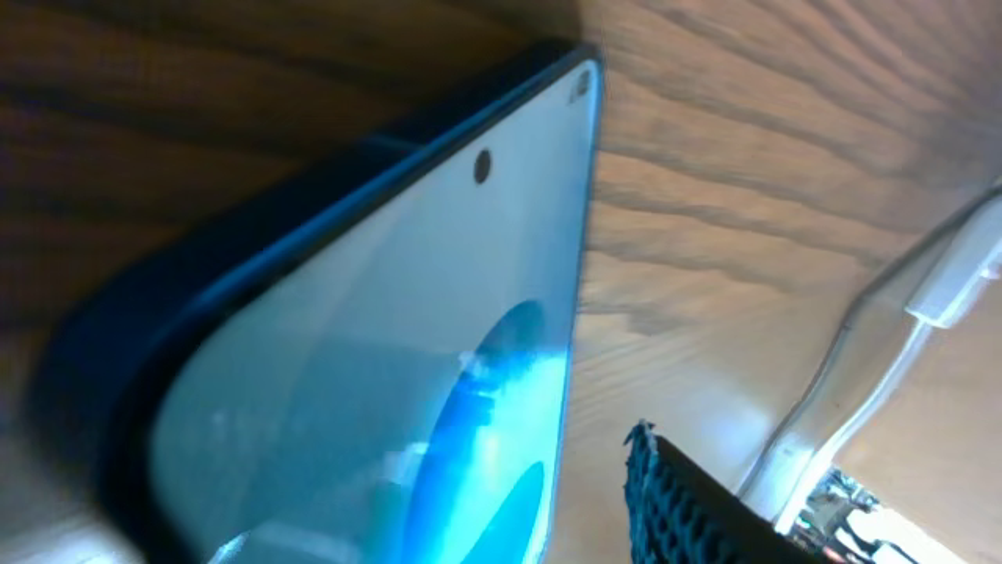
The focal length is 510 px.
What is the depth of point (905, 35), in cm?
14.0
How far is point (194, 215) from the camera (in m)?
0.055
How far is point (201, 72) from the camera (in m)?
0.050
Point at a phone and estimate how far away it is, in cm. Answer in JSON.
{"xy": [304, 381], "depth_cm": 5.9}
